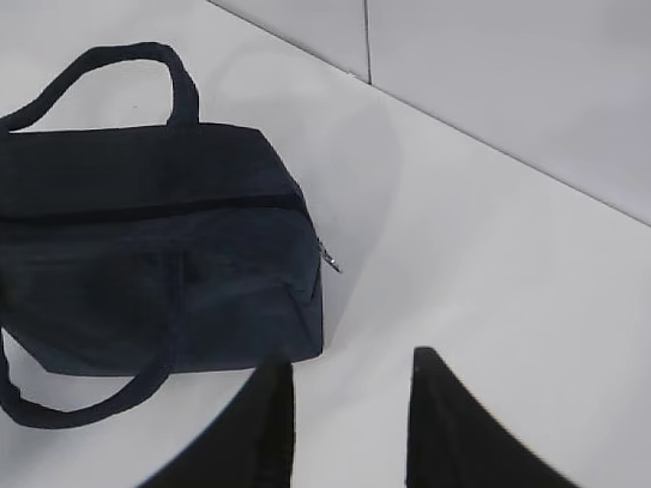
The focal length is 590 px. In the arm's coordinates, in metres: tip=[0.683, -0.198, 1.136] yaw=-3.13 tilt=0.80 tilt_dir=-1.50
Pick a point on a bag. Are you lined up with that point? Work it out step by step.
Bag: pixel (150, 252)
Spot straight below the gripper: (367, 469)
Offset right in the picture: about -0.120 m
Offset up in the picture: about 0.114 m
Picture right, in the arm's axes = (cos(yaw), sin(yaw)) = (cos(-3.13), sin(-3.13)) = (-1.000, -0.012)
Picture up, in the arm's axes = (-sin(yaw), cos(yaw)) = (0.012, -1.000)
Move = offset right * picture right + offset up * picture up = -0.120 * (-1.000, -0.012) + 0.114 * (0.012, -1.000) = (0.121, -0.113) m
Goal = tip + move = (0.683, -0.198) + (0.121, -0.113) = (0.804, -0.311) m
Distance to move = sqrt(0.121^2 + (-0.113)^2) = 0.166 m
Lined up (within 0.02 m)? 0.166 >= 0.02, so no
